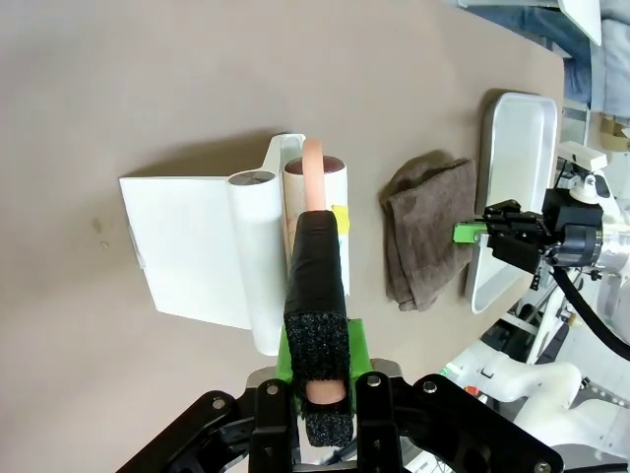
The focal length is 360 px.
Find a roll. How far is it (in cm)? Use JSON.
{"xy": [254, 191], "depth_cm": 15.7}
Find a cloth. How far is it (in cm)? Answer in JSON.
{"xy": [427, 196], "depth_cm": 35.6}
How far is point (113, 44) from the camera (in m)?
0.162
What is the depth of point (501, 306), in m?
0.742
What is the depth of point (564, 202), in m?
0.314
